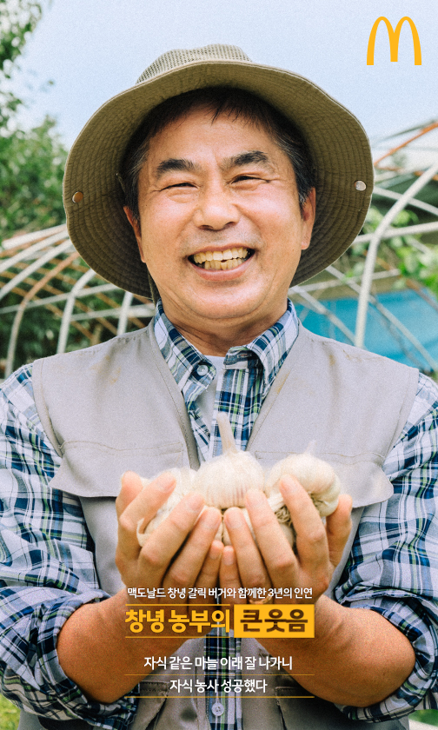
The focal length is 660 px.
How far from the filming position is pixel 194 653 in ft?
4.18

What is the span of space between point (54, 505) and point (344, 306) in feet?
23.6

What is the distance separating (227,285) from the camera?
144 cm

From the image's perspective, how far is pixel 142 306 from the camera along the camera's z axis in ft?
26.4

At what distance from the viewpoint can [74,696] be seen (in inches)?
47.2

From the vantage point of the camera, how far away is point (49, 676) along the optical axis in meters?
1.19

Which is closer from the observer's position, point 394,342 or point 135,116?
point 135,116

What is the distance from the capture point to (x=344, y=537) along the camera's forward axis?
1051 mm

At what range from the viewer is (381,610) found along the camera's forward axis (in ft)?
4.14

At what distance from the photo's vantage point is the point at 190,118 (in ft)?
4.75

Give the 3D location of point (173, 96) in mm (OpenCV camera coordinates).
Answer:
(-103, -606, 1483)

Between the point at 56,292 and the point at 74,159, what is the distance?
725cm

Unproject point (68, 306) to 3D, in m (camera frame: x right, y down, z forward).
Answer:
(-1.41, -0.55, 6.16)

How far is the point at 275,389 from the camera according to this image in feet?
4.86

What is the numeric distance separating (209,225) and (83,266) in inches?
257

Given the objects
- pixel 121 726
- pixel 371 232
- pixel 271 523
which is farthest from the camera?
pixel 371 232

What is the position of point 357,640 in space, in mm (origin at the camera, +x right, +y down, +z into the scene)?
(247, 492, 1173)

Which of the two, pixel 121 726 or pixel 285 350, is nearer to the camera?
pixel 121 726

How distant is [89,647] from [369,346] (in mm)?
6807

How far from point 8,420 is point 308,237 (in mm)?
837

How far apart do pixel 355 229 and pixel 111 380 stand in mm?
805

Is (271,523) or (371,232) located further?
(371,232)

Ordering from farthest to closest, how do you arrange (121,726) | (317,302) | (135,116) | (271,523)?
(317,302) > (135,116) > (121,726) > (271,523)
